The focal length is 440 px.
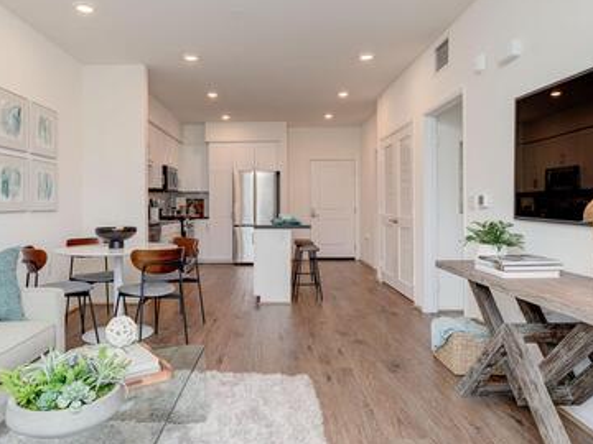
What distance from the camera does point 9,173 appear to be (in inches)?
134

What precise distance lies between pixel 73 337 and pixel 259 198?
4.59 metres

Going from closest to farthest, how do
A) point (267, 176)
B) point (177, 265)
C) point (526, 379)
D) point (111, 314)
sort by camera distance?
1. point (526, 379)
2. point (177, 265)
3. point (111, 314)
4. point (267, 176)

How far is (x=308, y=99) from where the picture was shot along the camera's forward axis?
6.44 metres

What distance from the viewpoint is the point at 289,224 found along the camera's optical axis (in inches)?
200

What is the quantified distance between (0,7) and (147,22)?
3.68 ft

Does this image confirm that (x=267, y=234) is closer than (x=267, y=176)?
Yes

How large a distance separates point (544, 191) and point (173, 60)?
3.70m

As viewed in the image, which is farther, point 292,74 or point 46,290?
point 292,74

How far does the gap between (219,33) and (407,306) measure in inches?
136

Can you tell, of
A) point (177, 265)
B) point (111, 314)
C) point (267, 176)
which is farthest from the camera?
point (267, 176)

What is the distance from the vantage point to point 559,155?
252 centimetres

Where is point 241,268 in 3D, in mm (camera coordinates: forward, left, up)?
(7597, 983, -794)

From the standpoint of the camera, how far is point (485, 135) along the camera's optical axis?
11.2 ft

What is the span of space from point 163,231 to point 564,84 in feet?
18.1

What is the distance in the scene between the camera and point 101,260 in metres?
4.65

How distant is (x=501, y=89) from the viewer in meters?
3.13

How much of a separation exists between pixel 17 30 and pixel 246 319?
328 centimetres

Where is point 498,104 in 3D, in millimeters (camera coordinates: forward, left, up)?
(3193, -1419, 846)

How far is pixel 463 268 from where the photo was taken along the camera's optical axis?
266cm

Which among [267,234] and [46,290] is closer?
[46,290]

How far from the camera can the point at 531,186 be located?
9.17 feet

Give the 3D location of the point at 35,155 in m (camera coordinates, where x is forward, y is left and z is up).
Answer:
(3.80, 2.38, 0.61)
